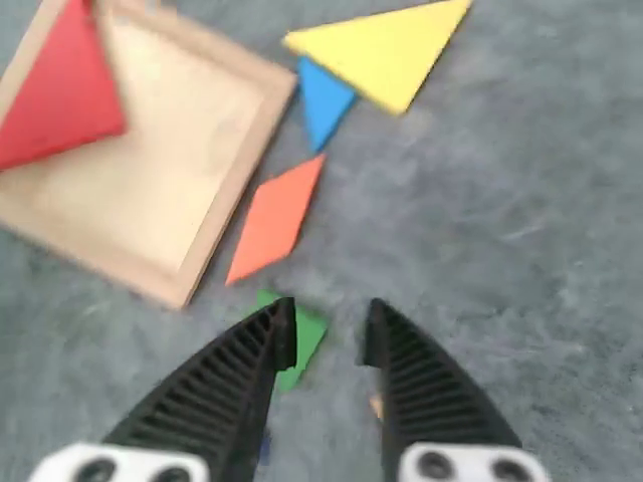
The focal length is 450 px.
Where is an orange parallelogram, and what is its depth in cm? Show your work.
Pixel: (276, 217)
Edge pixels: (248, 209), (300, 228)
Size in pixels = √((300 − 248)² + (228 − 209)²) = 55 px
Physical size ≈ 2.6 cm
Depth = focal length × physical size / size in pixels = 450 × 2.6 / 55 = 21.3 cm
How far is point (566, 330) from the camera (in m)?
0.234
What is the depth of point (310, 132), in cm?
22.0
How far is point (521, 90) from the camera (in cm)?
23.4
